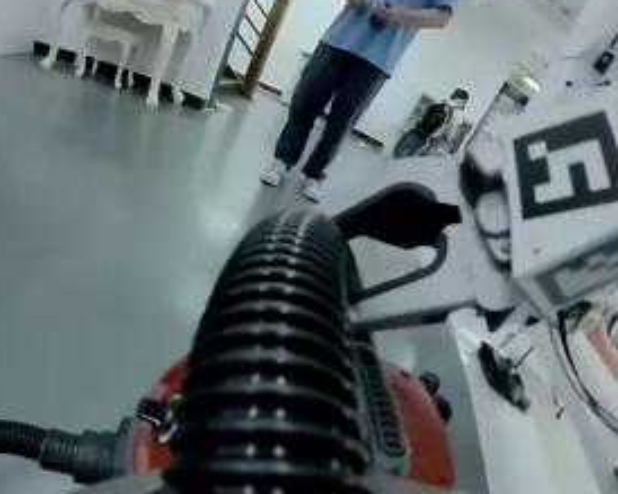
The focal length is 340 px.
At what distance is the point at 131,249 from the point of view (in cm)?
92.6

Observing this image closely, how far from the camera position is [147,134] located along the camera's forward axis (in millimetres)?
1682

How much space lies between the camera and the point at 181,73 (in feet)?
7.566

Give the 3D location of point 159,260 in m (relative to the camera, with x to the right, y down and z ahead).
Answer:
(-0.444, 0.034, 0.948)

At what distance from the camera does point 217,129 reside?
2.254 metres

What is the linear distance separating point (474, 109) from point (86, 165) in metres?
5.230

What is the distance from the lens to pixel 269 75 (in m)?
4.668

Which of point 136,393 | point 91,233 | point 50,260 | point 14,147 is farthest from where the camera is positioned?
point 14,147

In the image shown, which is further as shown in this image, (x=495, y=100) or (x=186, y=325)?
(x=495, y=100)

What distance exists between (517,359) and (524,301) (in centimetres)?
226.3

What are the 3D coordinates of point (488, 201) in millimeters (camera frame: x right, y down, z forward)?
(101, -27, 187)

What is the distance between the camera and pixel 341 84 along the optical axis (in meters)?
1.775

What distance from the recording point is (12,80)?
1.571m

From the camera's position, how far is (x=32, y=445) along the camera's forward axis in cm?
23.5

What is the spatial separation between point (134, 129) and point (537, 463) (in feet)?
8.339

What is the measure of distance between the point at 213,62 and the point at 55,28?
3.911 ft

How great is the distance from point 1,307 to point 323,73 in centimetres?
174.0

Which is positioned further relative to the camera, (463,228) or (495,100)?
(495,100)

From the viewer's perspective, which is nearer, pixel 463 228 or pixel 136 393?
pixel 463 228

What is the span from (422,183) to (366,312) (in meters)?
0.093

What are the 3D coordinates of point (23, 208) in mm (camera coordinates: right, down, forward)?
(-863, -146, 830)

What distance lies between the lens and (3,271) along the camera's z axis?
0.632m

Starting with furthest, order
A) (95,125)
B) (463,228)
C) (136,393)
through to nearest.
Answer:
(95,125), (136,393), (463,228)
